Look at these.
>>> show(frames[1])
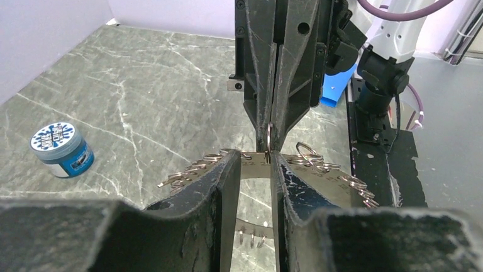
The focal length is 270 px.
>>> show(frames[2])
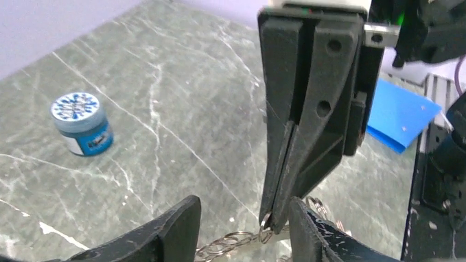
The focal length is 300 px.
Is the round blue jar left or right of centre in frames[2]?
Left

